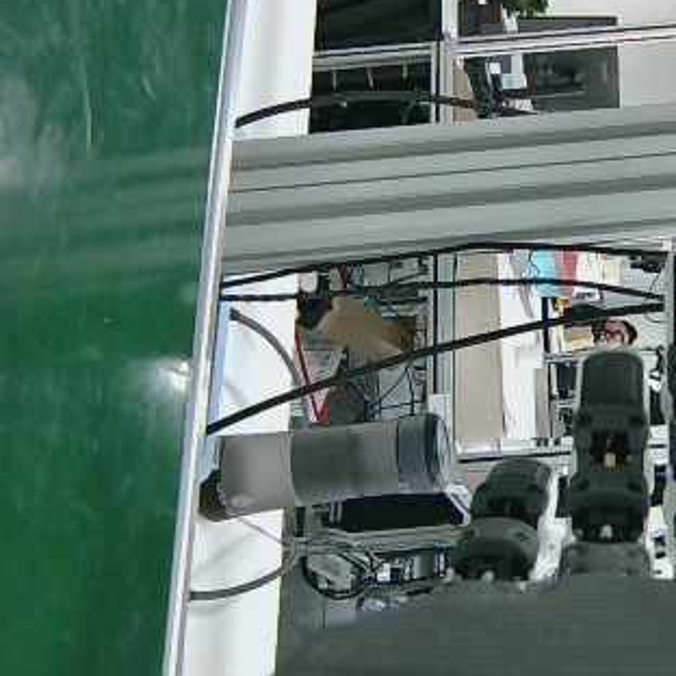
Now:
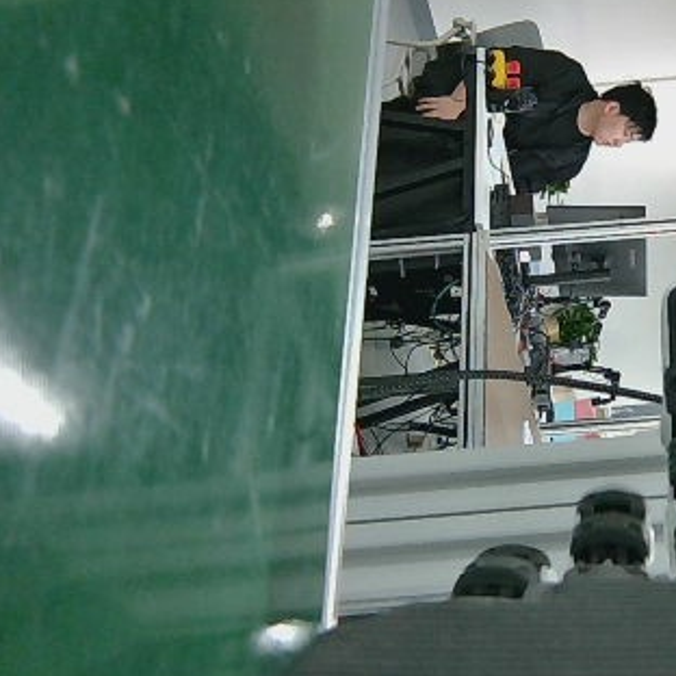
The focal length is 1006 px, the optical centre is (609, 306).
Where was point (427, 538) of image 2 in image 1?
[335, 201]
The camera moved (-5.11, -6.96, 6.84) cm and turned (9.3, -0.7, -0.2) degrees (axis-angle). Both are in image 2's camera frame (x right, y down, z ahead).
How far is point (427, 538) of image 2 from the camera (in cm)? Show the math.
Match in image 1: (335, 201)
Lens distortion: small
Without the rotation = (335, 201) rotated by (-9.3, 0.7, 0.2) degrees = (349, 364)
Shift in y = 364 - 538 = -174 px
Pixels from centre = 364 - 306 = 58 px
Depth = (focal length * move down - pixels from centre * move ahead) / shift = (1006 * (-6.96) - 58 * 6.84) / (-174) = (-7001.76 - 396.72) / (-174) = -7398.48 / (-174) = 42.5 cm
